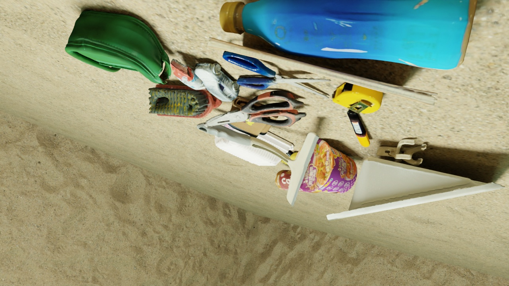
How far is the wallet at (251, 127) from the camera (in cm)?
71.1
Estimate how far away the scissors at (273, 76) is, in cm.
52.1
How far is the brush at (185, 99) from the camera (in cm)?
70.3
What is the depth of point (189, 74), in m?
0.587
